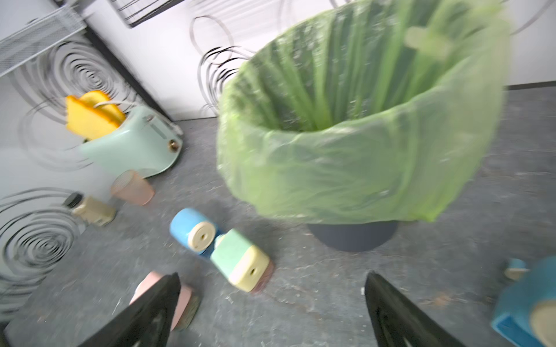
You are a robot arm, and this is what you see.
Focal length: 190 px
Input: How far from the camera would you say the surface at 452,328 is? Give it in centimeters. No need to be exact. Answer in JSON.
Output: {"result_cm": 22}
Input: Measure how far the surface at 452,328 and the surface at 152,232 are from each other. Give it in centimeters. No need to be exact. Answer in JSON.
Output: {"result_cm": 56}
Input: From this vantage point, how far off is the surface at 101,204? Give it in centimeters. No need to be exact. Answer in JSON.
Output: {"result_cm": 55}
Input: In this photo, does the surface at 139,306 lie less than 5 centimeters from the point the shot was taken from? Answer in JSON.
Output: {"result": false}
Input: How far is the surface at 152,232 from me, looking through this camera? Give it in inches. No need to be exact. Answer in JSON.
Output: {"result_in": 19}
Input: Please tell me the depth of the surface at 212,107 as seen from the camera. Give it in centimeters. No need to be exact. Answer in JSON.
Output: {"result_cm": 72}
